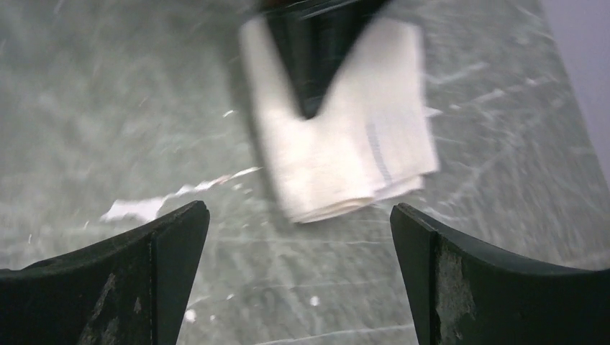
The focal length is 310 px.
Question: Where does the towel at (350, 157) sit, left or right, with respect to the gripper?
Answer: right

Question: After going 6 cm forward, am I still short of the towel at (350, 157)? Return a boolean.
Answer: true

